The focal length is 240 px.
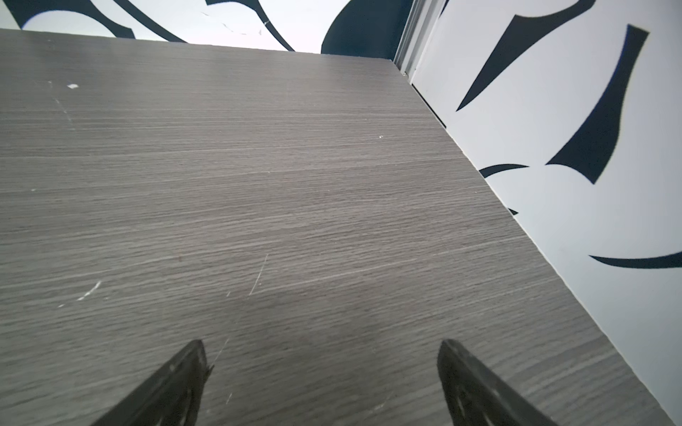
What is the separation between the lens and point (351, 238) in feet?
0.626

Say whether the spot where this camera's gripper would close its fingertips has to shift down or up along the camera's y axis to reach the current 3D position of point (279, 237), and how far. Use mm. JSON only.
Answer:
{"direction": "up", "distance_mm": 35}

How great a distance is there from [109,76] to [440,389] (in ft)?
1.345

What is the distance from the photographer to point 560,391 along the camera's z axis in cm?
15.2

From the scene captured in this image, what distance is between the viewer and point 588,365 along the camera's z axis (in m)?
0.165

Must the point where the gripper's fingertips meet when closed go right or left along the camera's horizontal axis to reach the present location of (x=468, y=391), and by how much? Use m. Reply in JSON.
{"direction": "right", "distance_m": 0.041}

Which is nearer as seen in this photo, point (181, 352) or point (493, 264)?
point (181, 352)

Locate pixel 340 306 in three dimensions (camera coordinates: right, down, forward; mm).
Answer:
(7, 56, 157)

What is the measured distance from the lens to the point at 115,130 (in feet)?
0.710

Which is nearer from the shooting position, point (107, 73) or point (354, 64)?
point (107, 73)

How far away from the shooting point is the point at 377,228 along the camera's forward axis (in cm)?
20.1

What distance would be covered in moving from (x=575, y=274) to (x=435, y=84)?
1.024 feet

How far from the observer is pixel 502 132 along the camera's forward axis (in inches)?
12.28

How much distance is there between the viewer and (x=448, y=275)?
18.8cm

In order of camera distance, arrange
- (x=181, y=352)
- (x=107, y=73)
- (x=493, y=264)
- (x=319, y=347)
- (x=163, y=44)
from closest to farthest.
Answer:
1. (x=181, y=352)
2. (x=319, y=347)
3. (x=493, y=264)
4. (x=107, y=73)
5. (x=163, y=44)

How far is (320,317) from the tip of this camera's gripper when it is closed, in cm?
5.7

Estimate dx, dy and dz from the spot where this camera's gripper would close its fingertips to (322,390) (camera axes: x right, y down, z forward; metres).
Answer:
(-0.004, 0.038, 0.034)

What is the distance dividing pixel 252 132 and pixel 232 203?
0.090 meters

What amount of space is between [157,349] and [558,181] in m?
0.382

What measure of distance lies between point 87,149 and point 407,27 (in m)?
0.458

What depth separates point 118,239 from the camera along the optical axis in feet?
0.521

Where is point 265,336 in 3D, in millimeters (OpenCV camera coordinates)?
(-37, 67, 140)

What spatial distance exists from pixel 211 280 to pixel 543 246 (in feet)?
1.105

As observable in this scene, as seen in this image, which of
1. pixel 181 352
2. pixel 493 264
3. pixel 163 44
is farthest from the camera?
pixel 163 44

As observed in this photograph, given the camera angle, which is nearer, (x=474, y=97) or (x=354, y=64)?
(x=474, y=97)

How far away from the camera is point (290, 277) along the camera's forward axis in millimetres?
163

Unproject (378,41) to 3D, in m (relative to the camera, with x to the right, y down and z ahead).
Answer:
(0.085, -0.279, 0.411)
